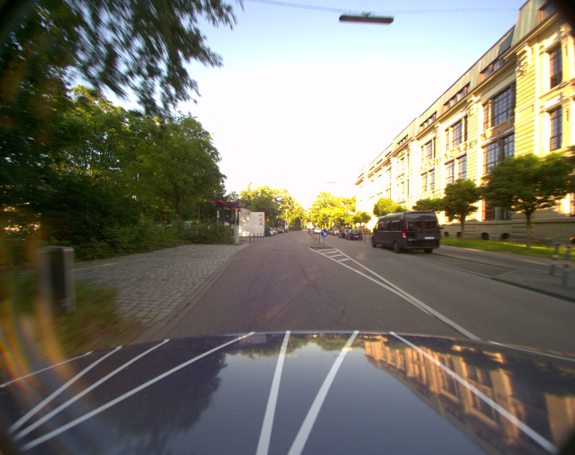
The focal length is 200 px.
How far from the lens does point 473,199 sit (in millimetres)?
16379

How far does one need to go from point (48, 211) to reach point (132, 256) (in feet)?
12.8

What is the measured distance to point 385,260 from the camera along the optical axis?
1110 centimetres

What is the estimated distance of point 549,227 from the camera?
1478 centimetres

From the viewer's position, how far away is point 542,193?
10.9m

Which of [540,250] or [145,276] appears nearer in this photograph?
[145,276]

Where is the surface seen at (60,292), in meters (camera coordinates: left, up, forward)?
(2.51, -0.69, 2.22)

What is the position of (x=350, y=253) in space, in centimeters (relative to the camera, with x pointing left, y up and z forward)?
(-427, -160, 1385)

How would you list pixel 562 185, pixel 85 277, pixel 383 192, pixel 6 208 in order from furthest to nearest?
pixel 383 192
pixel 562 185
pixel 6 208
pixel 85 277

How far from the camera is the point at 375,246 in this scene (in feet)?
52.3

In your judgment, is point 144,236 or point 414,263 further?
point 144,236

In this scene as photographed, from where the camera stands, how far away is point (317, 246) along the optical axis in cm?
1816

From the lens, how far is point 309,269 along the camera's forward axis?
8549mm

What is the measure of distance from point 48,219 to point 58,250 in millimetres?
1877

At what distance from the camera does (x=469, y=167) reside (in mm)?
23099

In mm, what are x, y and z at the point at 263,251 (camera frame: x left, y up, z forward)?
(1842, -1559, 14834)

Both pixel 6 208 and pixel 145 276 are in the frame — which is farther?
pixel 6 208

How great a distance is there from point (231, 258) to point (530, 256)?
660 inches

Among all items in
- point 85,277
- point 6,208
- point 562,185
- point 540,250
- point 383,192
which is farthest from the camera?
point 383,192

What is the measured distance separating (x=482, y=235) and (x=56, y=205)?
3362cm

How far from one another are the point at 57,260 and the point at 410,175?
4208cm

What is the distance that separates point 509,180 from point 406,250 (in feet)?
24.2

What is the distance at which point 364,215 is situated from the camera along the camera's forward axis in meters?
43.3
